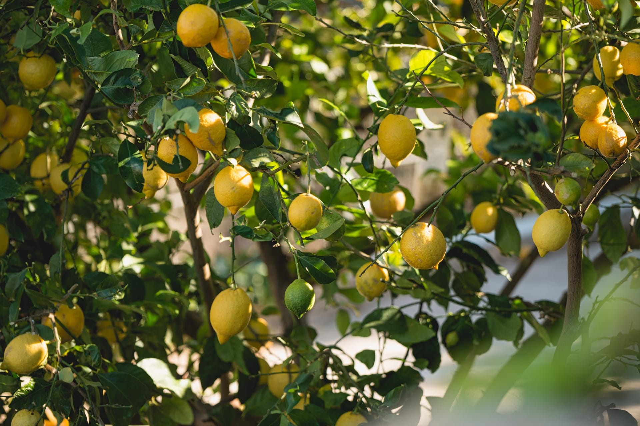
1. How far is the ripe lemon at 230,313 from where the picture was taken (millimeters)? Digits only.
1163
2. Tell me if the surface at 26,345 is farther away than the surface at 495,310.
no
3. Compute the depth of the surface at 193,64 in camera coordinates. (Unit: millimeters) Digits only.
1071
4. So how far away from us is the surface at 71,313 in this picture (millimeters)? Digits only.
1335
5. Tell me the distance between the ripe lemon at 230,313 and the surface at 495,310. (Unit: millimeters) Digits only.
563
